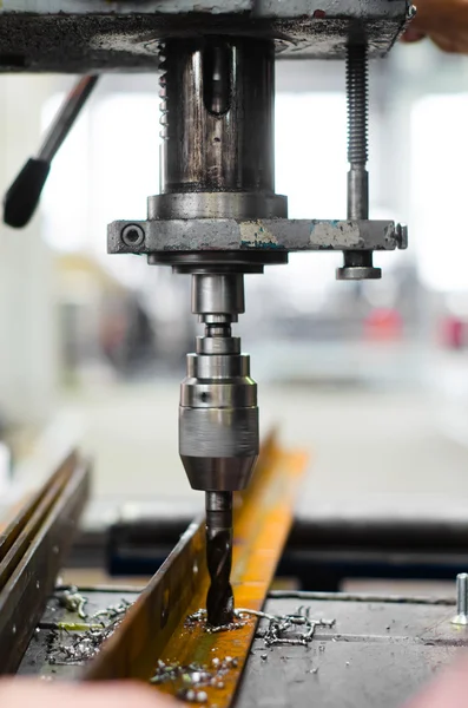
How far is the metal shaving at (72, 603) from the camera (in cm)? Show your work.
Opposite edges: (59, 590), (85, 619)
True size ≈ 2.7 cm
Apparent size = √((85 − 59)² + (619 − 590)²) = 39 px
Focal length ≈ 1670 px
Depth = focal length × true size ÷ apparent size = 1670 × 2.7 ÷ 39 = 115.6 cm
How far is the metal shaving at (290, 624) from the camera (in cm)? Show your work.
Opposite edges: (258, 627), (334, 625)
True size ≈ 5.0 cm
Apparent size = √((334 − 258)² + (627 − 625)²) = 76 px
Depth = focal length × true size ÷ apparent size = 1670 × 5.0 ÷ 76 = 109.9 cm
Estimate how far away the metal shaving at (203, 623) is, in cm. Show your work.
Opposite edges: (186, 618), (243, 625)
True size ≈ 3.7 cm
Apparent size = √((243 − 186)² + (625 − 618)²) = 57 px
Depth = focal length × true size ÷ apparent size = 1670 × 3.7 ÷ 57 = 108.4 cm
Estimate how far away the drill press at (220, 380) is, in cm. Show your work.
Opposite edges: (220, 36), (216, 627)
True size ≈ 36.2 cm
Apparent size = √((220 − 216)² + (627 − 36)²) = 591 px
Depth = focal length × true size ÷ apparent size = 1670 × 36.2 ÷ 591 = 102.3 cm
